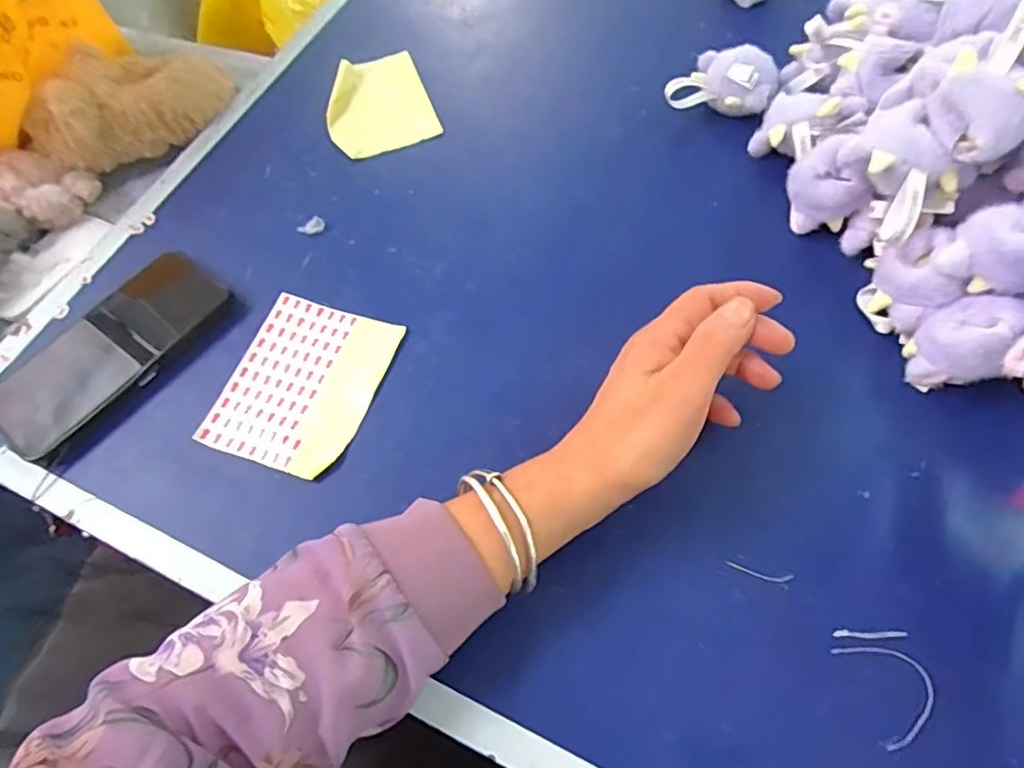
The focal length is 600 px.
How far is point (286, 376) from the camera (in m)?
0.401
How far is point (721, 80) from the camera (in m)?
0.469
